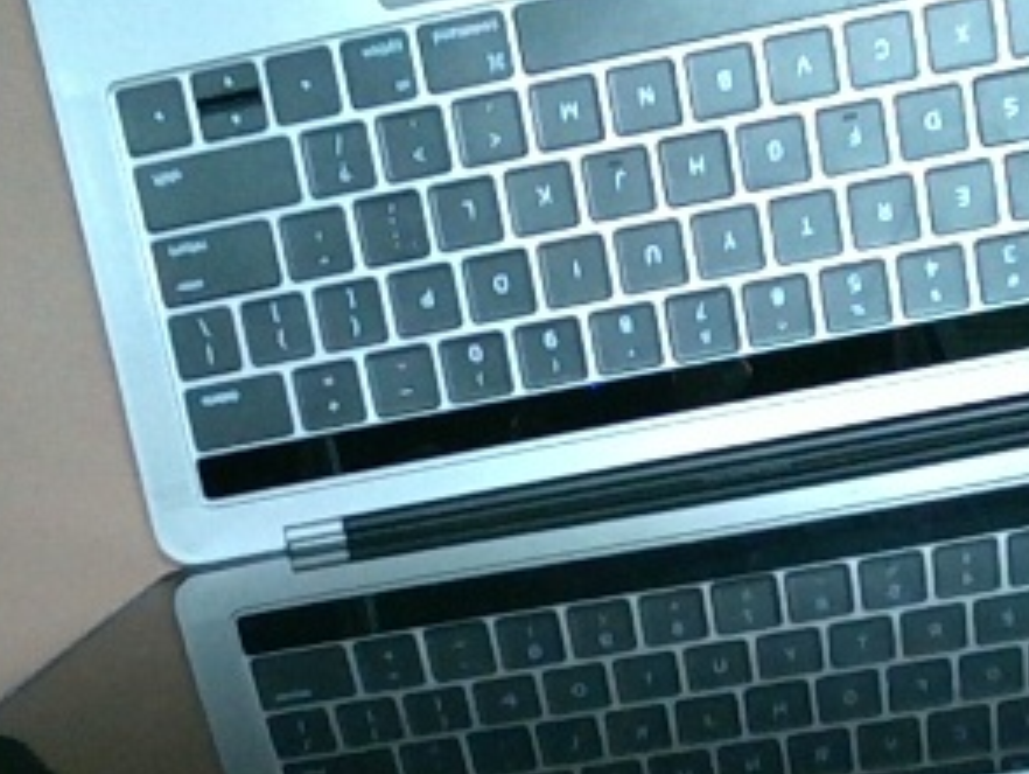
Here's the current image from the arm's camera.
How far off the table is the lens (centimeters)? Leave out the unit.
34.4
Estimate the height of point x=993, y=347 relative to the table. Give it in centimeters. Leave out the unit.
0.0
